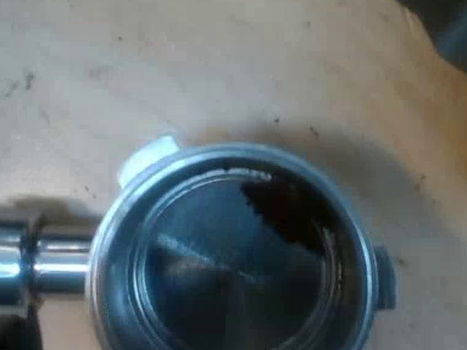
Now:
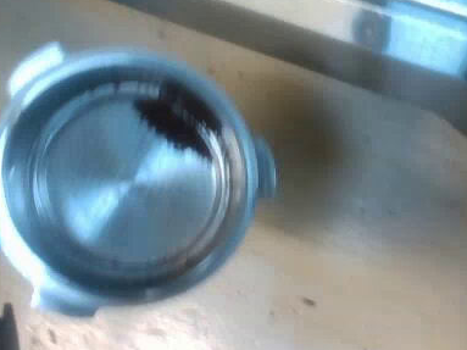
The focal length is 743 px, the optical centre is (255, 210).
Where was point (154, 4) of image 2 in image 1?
out of view
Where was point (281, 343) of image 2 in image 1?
hidden
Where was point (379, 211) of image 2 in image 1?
[299, 127]
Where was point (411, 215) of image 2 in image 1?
[338, 141]
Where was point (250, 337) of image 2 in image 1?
hidden
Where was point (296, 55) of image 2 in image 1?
out of view
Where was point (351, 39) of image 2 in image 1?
out of view
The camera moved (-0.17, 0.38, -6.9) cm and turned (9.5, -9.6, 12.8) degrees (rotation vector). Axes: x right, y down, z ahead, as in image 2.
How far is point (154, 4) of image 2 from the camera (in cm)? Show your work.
Match in image 1: out of view, so can't triangulate
Estimated depth ~ 23.7 cm
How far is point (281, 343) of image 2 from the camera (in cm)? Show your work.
Match in image 1: hidden, so can't triangulate
Estimated depth ~ 26.0 cm
